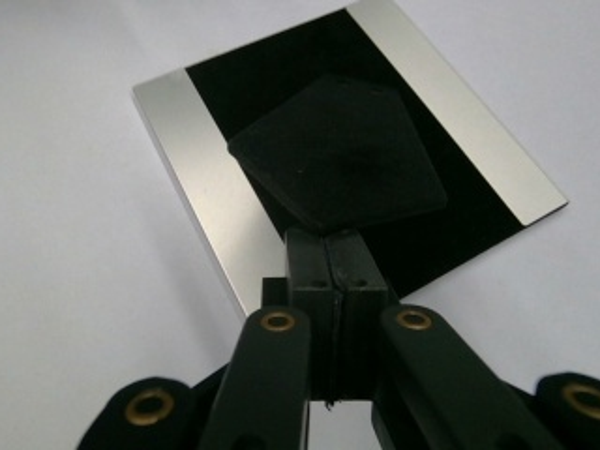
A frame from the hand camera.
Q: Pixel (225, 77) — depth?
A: ~214 mm.
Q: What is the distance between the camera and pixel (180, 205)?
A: ~186 mm.
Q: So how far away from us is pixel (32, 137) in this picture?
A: ~195 mm.
